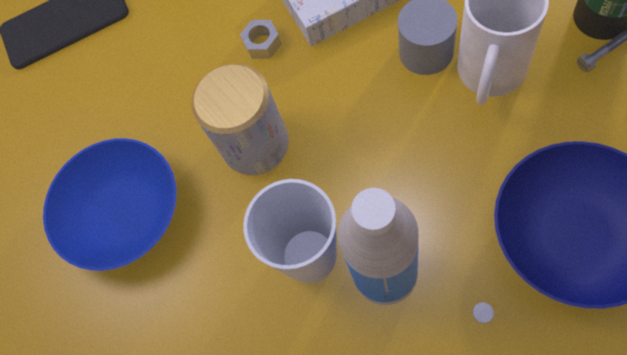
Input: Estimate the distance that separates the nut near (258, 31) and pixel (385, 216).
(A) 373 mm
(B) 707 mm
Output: (A)
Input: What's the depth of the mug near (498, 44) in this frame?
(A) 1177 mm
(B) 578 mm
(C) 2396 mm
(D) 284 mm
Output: (B)
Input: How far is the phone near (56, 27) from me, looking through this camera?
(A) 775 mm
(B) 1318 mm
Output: (A)
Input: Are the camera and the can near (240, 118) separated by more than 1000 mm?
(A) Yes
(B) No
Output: (B)
